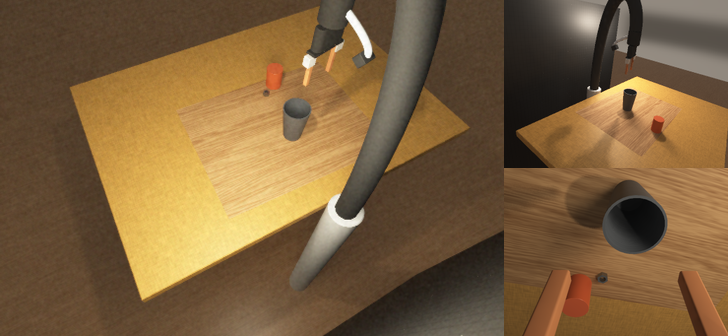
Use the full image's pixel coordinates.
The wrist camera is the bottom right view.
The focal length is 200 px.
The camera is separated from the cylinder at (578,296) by 358 millimetres.
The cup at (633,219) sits 307 millimetres from the camera.
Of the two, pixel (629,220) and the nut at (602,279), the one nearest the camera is pixel (629,220).
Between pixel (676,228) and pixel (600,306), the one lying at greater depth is pixel (600,306).
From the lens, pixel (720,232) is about 359 millimetres away.
